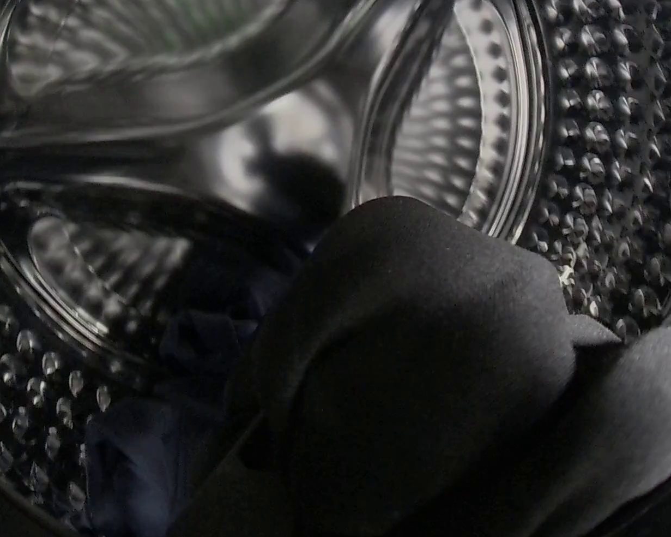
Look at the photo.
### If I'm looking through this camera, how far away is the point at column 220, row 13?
10.6 cm

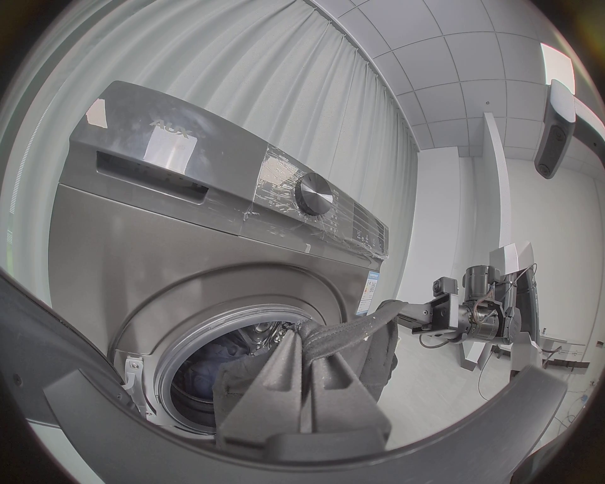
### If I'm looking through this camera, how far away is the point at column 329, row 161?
97.1 cm

